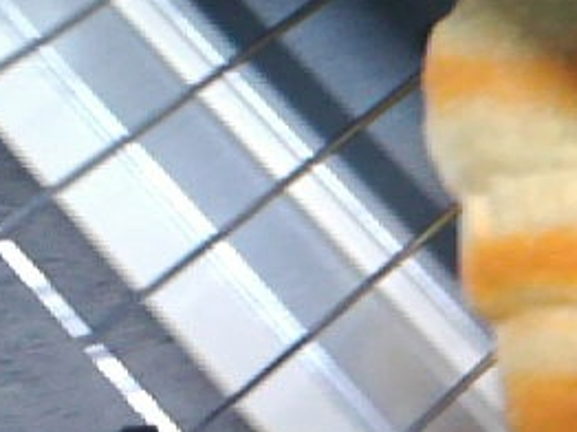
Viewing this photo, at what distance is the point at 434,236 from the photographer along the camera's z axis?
229 mm

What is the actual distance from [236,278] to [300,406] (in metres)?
0.029

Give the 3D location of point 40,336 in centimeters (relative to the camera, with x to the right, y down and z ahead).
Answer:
(-5.5, 2.7, 25.5)

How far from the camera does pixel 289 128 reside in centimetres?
23.5

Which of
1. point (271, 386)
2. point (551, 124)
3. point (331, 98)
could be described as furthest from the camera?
point (331, 98)

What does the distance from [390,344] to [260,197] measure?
0.041 m

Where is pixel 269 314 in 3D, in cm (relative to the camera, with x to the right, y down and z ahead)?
(-0.4, 2.0, 21.9)

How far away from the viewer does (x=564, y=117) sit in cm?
16.2

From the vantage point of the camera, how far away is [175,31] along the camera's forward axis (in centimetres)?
23.8

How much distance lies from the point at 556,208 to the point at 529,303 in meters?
0.017

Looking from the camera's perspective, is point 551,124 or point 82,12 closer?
point 551,124

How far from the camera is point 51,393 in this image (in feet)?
0.825

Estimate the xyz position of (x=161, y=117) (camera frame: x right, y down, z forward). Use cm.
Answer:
(-2.6, -2.0, 23.1)

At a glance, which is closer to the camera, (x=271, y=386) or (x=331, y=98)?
(x=271, y=386)

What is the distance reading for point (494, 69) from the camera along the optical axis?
0.169m

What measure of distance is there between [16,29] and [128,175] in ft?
0.134

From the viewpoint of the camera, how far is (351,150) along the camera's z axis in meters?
0.235

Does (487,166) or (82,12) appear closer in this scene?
(487,166)

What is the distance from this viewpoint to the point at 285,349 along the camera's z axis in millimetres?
217

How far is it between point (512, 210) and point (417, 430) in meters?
0.063

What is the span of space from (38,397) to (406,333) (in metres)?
0.086

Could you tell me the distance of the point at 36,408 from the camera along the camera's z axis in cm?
25.0

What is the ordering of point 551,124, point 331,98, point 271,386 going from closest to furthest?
point 551,124, point 271,386, point 331,98
